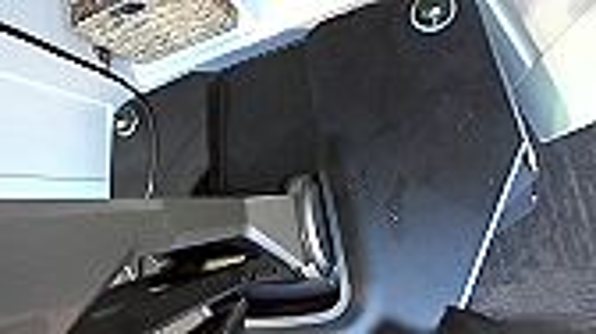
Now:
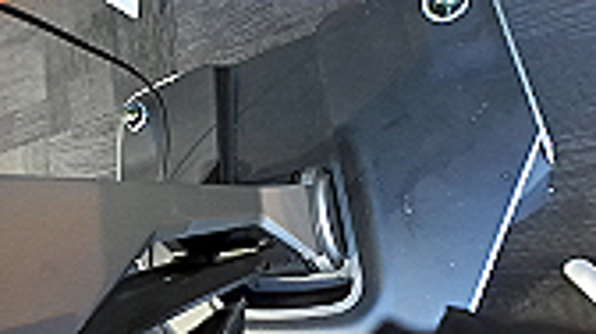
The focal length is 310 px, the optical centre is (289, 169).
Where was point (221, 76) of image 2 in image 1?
[212, 82]
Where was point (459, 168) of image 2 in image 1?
[445, 177]
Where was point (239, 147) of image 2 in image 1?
[229, 154]
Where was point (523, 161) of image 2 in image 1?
[508, 169]
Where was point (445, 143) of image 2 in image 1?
[431, 152]
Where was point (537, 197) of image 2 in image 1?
[523, 203]
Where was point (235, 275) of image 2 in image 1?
[222, 286]
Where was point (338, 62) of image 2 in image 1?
[327, 70]
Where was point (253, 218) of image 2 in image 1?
[239, 229]
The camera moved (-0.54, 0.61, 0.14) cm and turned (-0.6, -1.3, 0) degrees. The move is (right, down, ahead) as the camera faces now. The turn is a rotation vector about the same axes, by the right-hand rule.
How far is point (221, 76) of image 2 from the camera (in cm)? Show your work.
Match in image 1: (212, 82)
Lens distortion: small
Corrected for the turn = (212, 82) rotated by (0.6, 1.3, 0) degrees = (219, 79)
Shift in y = 79 - 76 = 3 px, too small to triangulate
Depth ≈ 55.2 cm
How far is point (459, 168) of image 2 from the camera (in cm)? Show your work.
Match in image 1: (445, 177)
Lens distortion: small
Corrected for the turn = (445, 177) rotated by (0.6, 1.3, 0) degrees = (454, 174)
Shift in y = 174 - 168 = 6 px, too small to triangulate
Depth ≈ 35.9 cm
